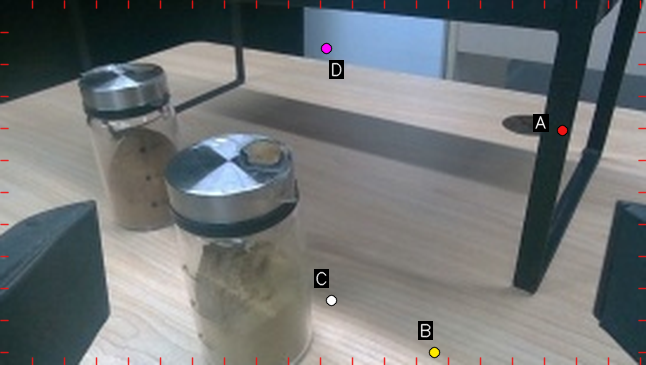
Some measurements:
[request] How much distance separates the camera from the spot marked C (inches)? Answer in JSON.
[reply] {"estimate_in": 14.6}
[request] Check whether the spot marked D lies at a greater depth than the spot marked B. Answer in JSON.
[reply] {"estimate": true}
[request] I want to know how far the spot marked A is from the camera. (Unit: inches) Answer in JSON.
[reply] {"estimate_in": 12.4}
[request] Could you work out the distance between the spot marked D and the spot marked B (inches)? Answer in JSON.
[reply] {"estimate_in": 72.7}
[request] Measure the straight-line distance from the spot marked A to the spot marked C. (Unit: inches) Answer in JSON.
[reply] {"estimate_in": 7.5}
